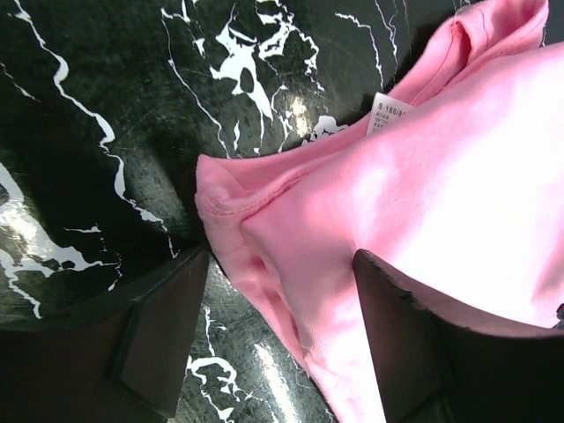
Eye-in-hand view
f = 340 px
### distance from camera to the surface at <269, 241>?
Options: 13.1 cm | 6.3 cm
13.1 cm

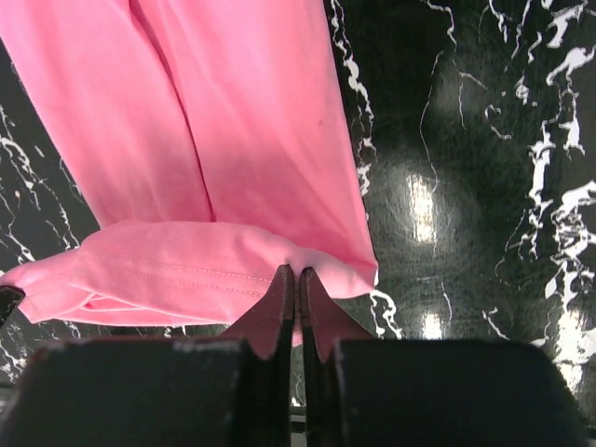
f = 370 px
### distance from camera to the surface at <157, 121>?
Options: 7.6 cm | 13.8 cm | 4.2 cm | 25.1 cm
25.1 cm

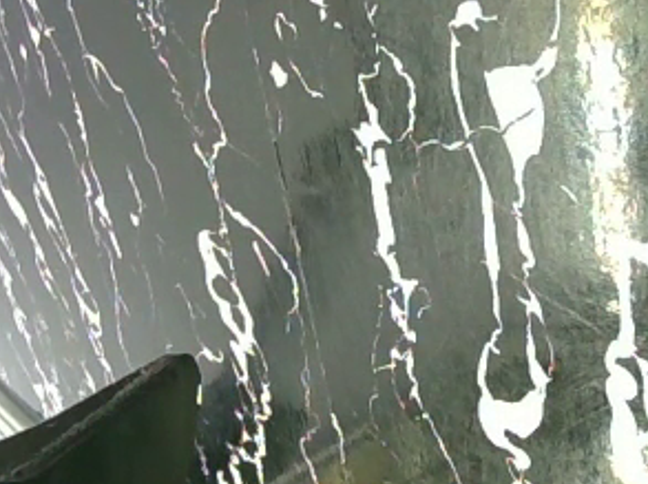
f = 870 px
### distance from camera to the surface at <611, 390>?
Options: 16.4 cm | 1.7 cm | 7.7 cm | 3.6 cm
16.4 cm

